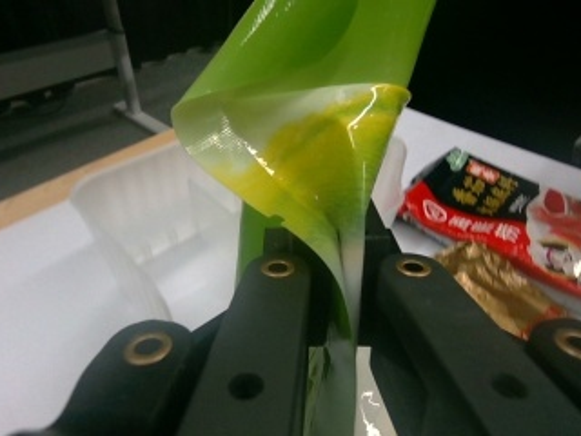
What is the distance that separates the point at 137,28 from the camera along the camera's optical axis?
2.204m

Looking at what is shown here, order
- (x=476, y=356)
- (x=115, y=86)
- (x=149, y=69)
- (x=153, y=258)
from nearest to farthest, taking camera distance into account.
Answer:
(x=476, y=356) < (x=153, y=258) < (x=115, y=86) < (x=149, y=69)

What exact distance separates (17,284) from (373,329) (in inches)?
13.02

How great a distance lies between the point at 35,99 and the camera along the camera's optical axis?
6.225 feet

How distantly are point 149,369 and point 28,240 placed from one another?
36.5 cm

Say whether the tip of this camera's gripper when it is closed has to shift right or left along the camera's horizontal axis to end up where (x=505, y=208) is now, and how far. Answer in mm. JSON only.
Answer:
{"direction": "right", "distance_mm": 203}

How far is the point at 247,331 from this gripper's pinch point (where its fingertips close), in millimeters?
52

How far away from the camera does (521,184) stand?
0.411 metres

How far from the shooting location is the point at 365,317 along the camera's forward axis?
8.5 cm

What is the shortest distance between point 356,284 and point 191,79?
2.441 m

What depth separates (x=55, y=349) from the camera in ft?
0.902

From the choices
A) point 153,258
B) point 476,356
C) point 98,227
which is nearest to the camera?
point 476,356

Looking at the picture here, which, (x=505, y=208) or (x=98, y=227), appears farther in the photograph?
(x=505, y=208)

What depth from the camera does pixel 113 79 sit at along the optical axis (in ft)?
7.287

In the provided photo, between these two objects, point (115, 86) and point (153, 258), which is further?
point (115, 86)

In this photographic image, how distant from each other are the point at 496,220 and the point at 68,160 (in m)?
1.663

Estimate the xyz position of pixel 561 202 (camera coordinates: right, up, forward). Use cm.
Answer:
(27.1, 1.5, 38.6)

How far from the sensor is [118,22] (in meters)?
1.628

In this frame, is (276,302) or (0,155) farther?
(0,155)

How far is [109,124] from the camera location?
72.47 inches

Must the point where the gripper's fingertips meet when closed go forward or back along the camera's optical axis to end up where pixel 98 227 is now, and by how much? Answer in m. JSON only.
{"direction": "forward", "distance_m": 0.144}

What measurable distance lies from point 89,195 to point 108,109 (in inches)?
74.76

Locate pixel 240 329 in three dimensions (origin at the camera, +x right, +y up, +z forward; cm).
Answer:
(-0.8, -1.8, 6.2)

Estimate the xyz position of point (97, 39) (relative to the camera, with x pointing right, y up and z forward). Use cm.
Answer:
(-80.4, 74.4, 164.3)

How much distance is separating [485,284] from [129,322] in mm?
265

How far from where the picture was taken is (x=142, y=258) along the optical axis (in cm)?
33.5

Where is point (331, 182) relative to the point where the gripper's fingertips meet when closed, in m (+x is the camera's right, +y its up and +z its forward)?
(0.003, 0.003, -0.018)
